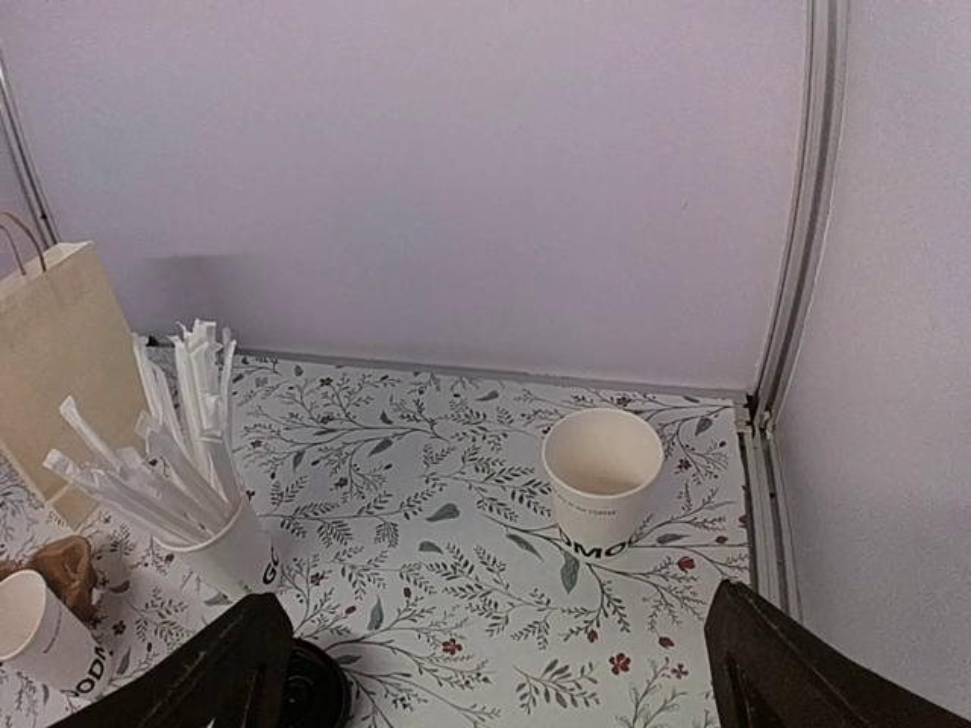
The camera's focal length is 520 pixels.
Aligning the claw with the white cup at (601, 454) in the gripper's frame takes 90mm to the right and 150mm down.
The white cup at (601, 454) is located 320mm from the end effector's fingertips.
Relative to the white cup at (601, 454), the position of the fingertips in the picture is lower.
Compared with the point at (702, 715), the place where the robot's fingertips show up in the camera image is higher.
